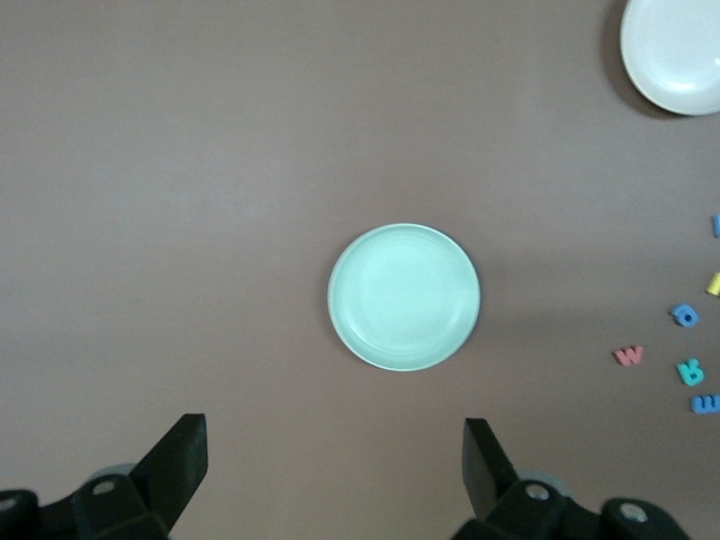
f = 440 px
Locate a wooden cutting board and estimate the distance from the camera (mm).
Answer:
I can't see the wooden cutting board here.
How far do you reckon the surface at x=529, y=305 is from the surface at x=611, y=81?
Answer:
~316 mm
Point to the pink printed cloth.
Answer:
This photo doesn't show any pink printed cloth.
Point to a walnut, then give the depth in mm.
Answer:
I can't find the walnut in this picture.
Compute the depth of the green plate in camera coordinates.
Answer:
~601 mm
